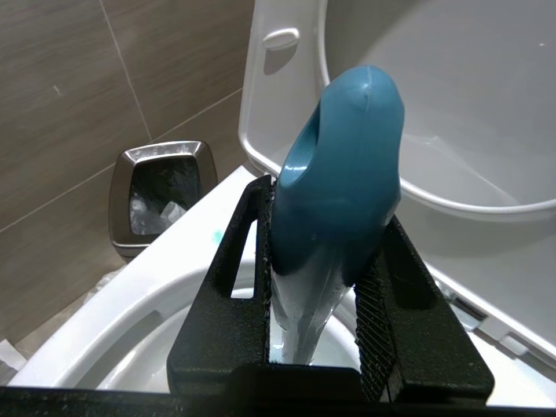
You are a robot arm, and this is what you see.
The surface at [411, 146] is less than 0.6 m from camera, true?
yes
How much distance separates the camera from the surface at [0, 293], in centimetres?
67.1 cm
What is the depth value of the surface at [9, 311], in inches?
27.9 in
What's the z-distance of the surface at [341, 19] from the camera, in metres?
0.286 m
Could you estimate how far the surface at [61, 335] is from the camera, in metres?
0.351 m
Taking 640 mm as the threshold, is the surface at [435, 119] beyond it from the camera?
no
